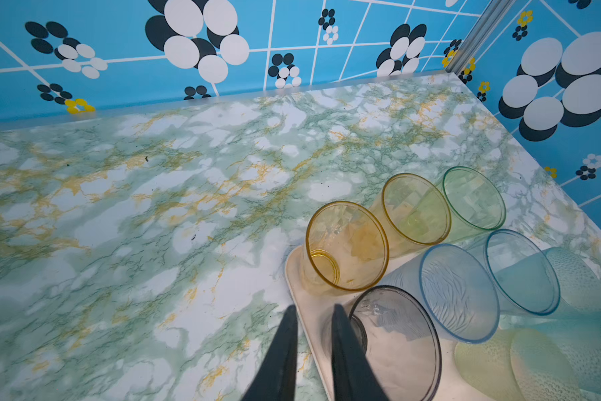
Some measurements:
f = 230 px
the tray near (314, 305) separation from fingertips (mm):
242
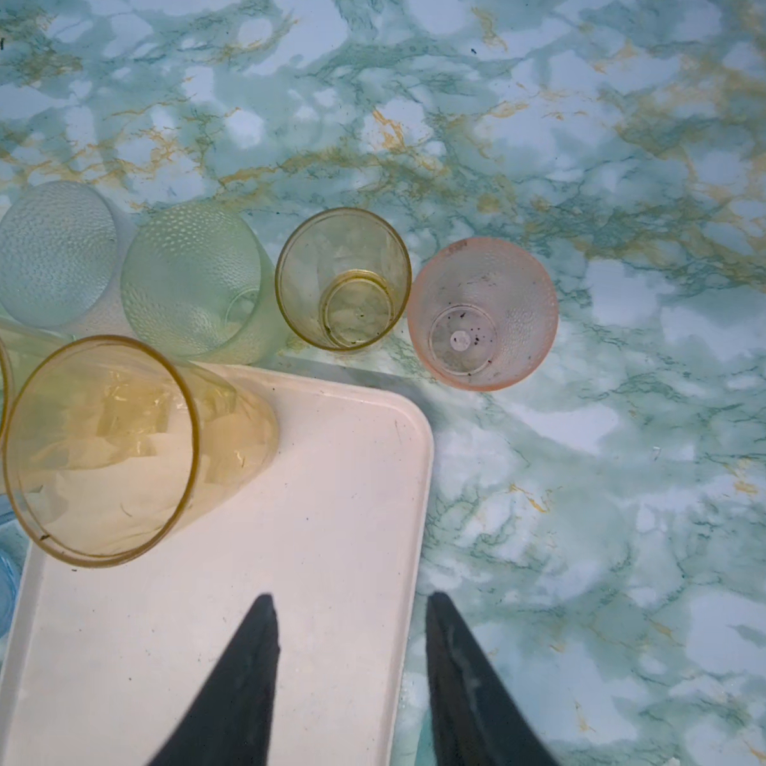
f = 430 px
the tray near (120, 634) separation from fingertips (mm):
283
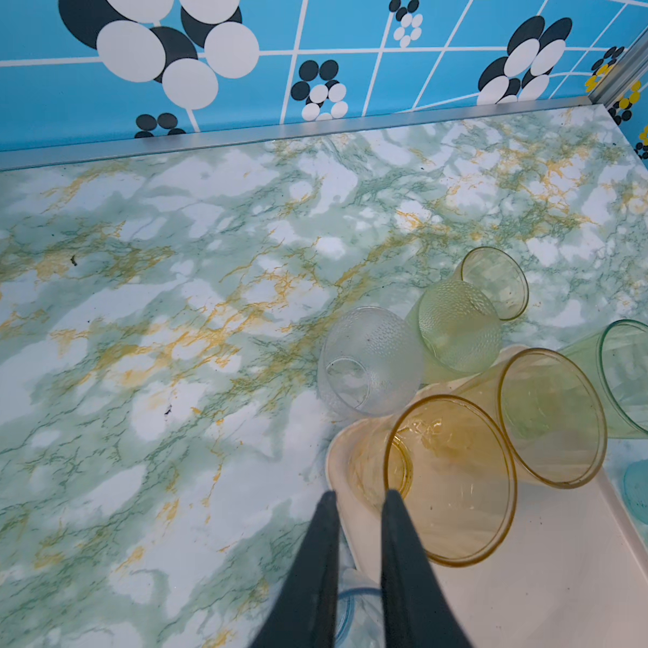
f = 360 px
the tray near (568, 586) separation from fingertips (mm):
377
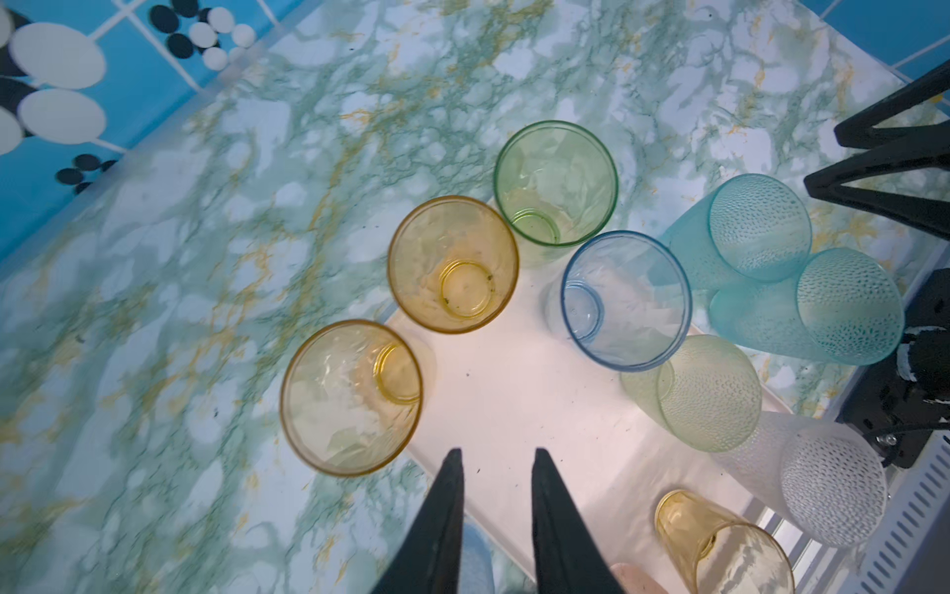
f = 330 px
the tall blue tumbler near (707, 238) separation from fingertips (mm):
238
